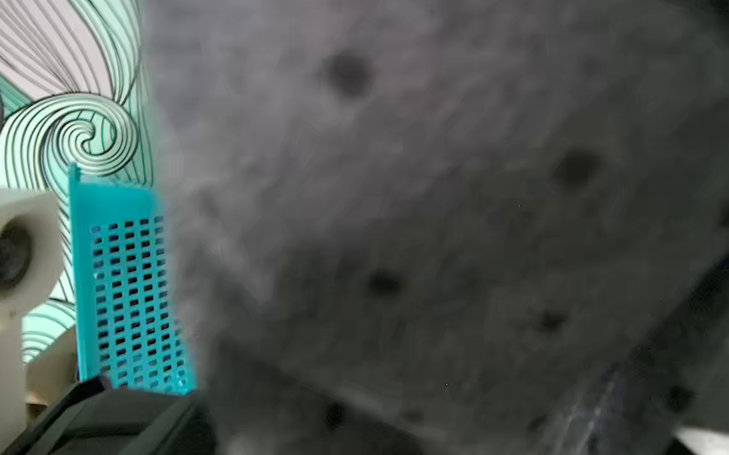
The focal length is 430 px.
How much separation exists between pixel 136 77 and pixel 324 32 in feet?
2.447

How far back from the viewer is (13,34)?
587mm

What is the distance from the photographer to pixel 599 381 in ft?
0.246

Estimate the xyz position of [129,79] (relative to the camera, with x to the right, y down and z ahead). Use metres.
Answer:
(-0.365, -0.217, 0.669)

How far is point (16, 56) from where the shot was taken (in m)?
0.593

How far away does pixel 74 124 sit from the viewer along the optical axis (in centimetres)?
63.8

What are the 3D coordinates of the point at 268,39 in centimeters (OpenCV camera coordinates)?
(-1.1, -2.1, 4.9)

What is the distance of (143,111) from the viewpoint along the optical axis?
0.680m

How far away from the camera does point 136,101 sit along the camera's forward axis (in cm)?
67.7

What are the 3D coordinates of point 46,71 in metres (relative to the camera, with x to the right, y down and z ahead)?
(-0.448, -0.209, 0.611)

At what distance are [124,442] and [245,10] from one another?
0.413 feet

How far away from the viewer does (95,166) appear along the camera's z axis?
25.96 inches

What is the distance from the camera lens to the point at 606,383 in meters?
0.075

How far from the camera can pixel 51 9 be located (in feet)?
1.979

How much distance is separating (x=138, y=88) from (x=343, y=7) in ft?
2.442
